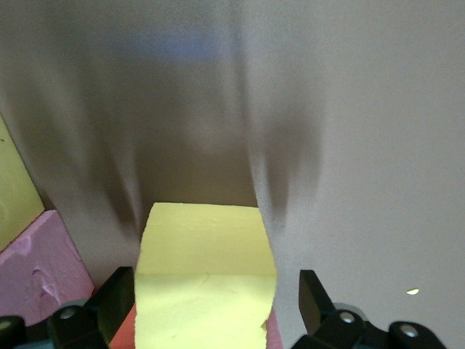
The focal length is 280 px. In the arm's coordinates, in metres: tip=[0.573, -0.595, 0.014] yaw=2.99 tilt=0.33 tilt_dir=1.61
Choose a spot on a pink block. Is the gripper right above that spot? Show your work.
Pink block: pixel (44, 275)
Going straight down, the gripper lands at: (216, 259)
Offset right in the picture ≈ -0.089 m
Offset up in the picture ≈ 0.020 m, ignoring height (the point only appears below the landing spot because of the viewpoint)
Picture right, in the arm's axes = (cos(yaw), sin(yaw)) = (cos(2.99), sin(2.99)) = (-0.989, 0.151)
Picture up, in the arm's axes = (-sin(yaw), cos(yaw)) = (-0.151, -0.989)
Move = offset right · picture right + offset up · picture up = -0.089 · (-0.989, 0.151) + 0.020 · (-0.151, -0.989) = (0.085, -0.033) m
Goal = tip + move = (0.573, -0.595) + (0.085, -0.033) = (0.658, -0.628) m
Distance to move = √(0.085² + (-0.033)²) = 0.091 m
Lined up (within 0.02 m)? 0.091 ≥ 0.02, so no
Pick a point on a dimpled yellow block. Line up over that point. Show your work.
Dimpled yellow block: pixel (207, 278)
Going straight down, the gripper lands at: (216, 259)
Offset right in the picture ≈ -0.003 m
Offset up in the picture ≈ 0.040 m, ignoring height (the point only appears below the landing spot because of the viewpoint)
Picture right, in the arm's axes = (cos(yaw), sin(yaw)) = (cos(2.99), sin(2.99)) = (-0.989, 0.151)
Picture up, in the arm's axes = (-sin(yaw), cos(yaw)) = (-0.151, -0.989)
Move = offset right · picture right + offset up · picture up = -0.003 · (-0.989, 0.151) + 0.040 · (-0.151, -0.989) = (-0.003, -0.040) m
Goal = tip + move = (0.573, -0.595) + (-0.003, -0.040) = (0.570, -0.635) m
Distance to move = √((-0.003)² + (-0.040)²) = 0.040 m
Lined up before the move (within 0.02 m)? 0.040 ≥ 0.02, so no
